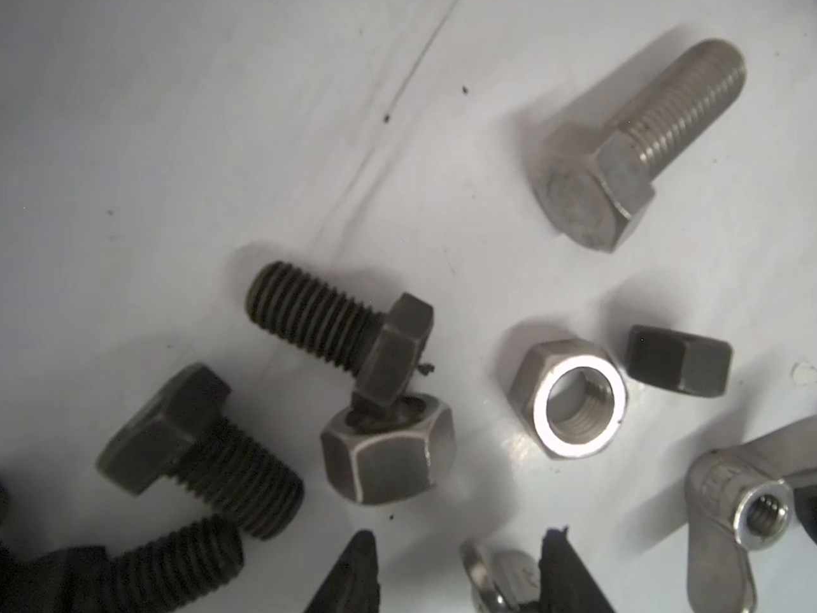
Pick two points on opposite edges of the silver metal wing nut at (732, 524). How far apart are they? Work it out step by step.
True span ≈ 5.1 cm
Edge pixels: (687, 590), (806, 418)
Span in the image = √((806 - 687)² + (590 - 418)²) = 209 px
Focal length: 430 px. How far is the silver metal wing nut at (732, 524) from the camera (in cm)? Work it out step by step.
Depth = focal length · true span / span in the image = 430 · 5.1 / 209 = 10.5 cm
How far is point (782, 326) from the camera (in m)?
0.120
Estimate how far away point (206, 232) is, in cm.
8.8
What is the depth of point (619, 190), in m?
0.080
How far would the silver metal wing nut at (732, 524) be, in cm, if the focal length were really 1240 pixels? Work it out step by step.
Depth = focal length · true span / span in the image = 1240 · 5.1 / 209 = 30.3 cm
